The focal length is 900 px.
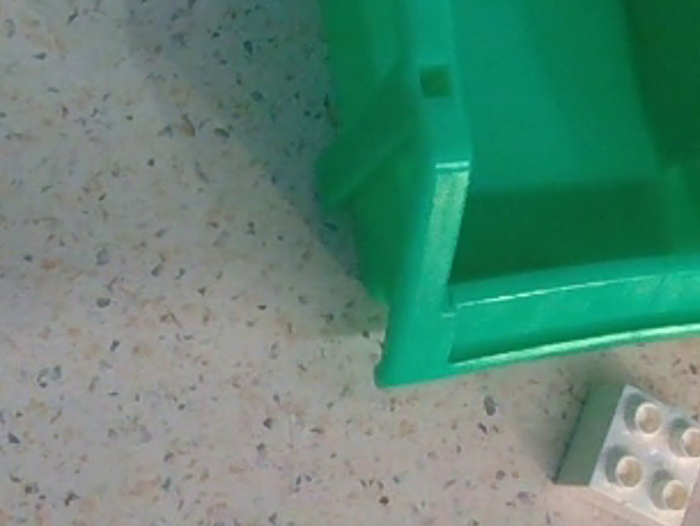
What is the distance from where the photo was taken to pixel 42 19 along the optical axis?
0.786 ft

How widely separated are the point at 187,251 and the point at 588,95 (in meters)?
0.13

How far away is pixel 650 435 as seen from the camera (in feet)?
0.79

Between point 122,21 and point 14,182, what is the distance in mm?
52

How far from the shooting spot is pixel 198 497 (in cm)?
22.5

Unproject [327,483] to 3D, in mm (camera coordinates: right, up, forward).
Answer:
(-6, -59, 235)

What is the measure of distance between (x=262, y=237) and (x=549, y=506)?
11.2cm

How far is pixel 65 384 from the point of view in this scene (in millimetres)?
221

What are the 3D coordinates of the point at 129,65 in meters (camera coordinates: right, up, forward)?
(-0.058, 0.051, 0.244)

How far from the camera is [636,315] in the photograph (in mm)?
231

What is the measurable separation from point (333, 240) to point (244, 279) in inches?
1.09

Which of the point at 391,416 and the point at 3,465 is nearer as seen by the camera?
the point at 3,465

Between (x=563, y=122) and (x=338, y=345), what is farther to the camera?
(x=563, y=122)

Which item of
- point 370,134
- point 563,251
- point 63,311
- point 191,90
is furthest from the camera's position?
point 563,251

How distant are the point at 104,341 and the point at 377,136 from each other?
88 millimetres

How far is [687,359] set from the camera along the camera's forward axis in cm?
27.6

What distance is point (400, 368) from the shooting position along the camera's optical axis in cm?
21.3

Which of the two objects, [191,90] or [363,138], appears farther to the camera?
[191,90]

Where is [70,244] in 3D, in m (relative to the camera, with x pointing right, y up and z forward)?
(-0.071, 0.004, 0.229)

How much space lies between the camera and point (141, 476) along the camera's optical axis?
0.22 m

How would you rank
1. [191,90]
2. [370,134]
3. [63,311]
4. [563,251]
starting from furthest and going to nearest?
[563,251] → [191,90] → [63,311] → [370,134]

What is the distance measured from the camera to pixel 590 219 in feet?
0.89

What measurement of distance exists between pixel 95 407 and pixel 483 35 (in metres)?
0.15
